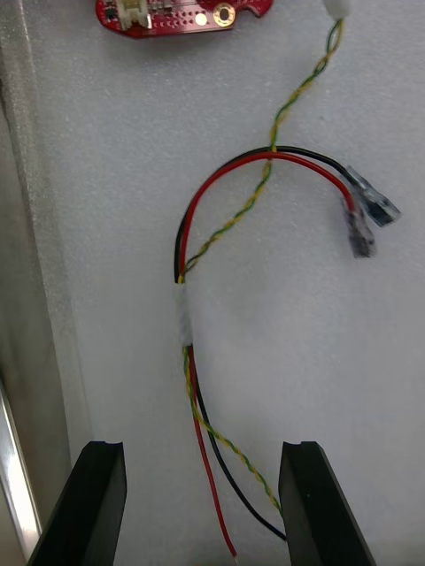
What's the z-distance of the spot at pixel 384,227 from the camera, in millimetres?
119
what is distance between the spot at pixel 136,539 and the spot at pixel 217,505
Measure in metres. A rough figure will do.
0.04
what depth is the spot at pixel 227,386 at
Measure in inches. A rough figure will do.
5
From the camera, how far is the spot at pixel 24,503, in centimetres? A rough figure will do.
13
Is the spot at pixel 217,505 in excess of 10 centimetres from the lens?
yes
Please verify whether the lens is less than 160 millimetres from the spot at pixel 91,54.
yes
